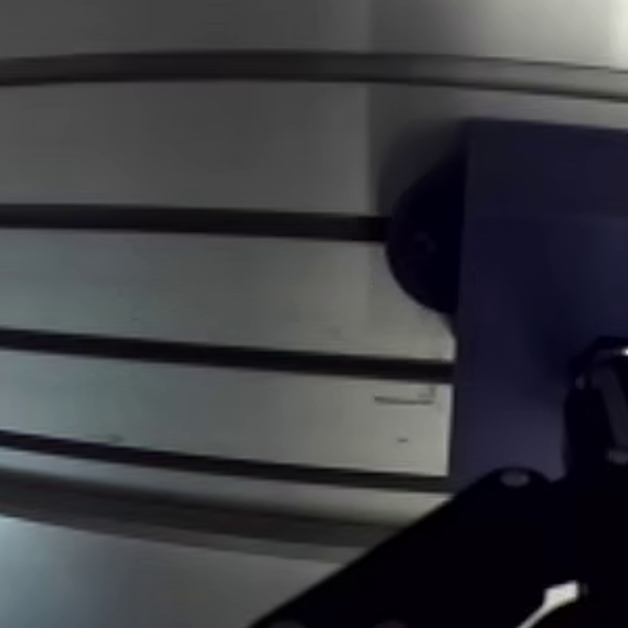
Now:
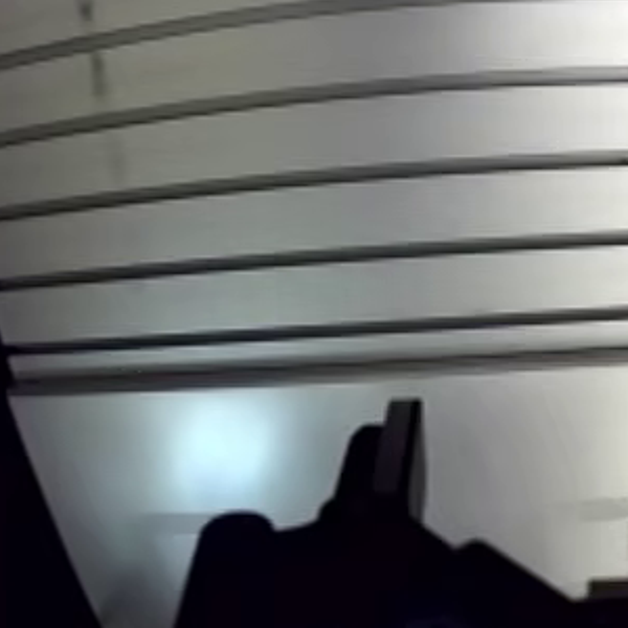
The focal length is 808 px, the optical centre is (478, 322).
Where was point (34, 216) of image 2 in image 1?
out of view
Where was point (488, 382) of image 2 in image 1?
[123, 543]
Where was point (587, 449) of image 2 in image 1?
out of view
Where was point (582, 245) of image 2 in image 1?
[259, 365]
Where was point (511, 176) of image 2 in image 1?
[129, 239]
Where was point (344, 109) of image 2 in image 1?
out of view
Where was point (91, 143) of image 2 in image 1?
out of view
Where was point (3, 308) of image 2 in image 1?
out of view
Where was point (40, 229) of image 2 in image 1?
out of view
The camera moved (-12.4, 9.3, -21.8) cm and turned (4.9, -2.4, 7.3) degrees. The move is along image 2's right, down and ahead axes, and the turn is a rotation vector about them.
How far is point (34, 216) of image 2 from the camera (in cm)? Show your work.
Same point in image 1: out of view, so can't triangulate
Depth by eye ≈ 46.7 cm
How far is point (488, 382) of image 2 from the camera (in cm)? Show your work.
Same point in image 1: (123, 543)
Lens distortion: too large to triangulate
Depth by eye ≈ 50.8 cm
